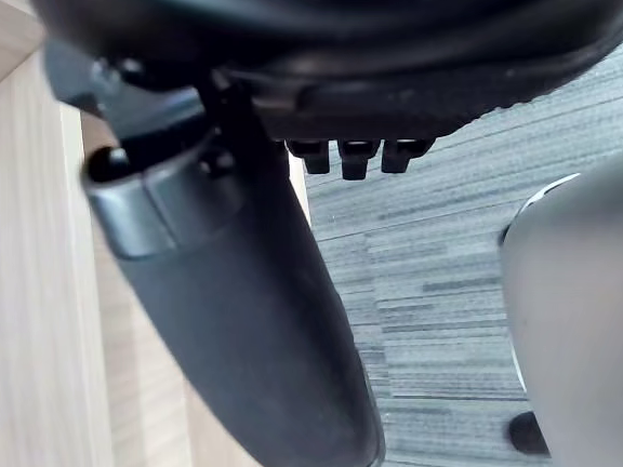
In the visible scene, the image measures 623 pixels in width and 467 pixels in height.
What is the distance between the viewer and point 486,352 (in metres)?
0.544

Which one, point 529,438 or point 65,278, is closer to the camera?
point 65,278

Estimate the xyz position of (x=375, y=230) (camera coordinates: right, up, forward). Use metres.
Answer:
(0.127, 0.006, 0.637)

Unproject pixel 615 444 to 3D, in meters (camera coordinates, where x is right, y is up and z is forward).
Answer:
(0.121, -0.084, 0.122)

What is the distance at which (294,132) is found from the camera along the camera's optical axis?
65mm

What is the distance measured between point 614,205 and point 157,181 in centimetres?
17.3

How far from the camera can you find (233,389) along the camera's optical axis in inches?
2.63

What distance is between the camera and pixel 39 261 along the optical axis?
0.327 m

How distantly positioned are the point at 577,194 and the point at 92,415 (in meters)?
0.409

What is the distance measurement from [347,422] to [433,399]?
606mm

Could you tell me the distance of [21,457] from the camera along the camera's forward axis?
34.8 centimetres

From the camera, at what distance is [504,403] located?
0.531 meters

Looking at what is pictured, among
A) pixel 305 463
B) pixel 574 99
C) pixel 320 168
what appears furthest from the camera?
pixel 574 99

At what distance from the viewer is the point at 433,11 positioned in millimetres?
42

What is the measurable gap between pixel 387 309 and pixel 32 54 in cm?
60.8

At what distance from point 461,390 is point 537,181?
1.236 ft

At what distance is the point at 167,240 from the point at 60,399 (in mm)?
368

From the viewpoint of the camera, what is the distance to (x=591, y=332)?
13.3cm

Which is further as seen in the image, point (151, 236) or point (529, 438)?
point (529, 438)

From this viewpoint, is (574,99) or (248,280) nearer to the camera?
(248,280)

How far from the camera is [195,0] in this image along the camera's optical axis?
41mm

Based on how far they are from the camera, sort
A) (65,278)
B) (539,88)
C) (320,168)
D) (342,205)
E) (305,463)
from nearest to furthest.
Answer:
1. (539,88)
2. (305,463)
3. (320,168)
4. (65,278)
5. (342,205)

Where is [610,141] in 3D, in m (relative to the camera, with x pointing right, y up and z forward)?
(0.446, 0.138, 0.463)
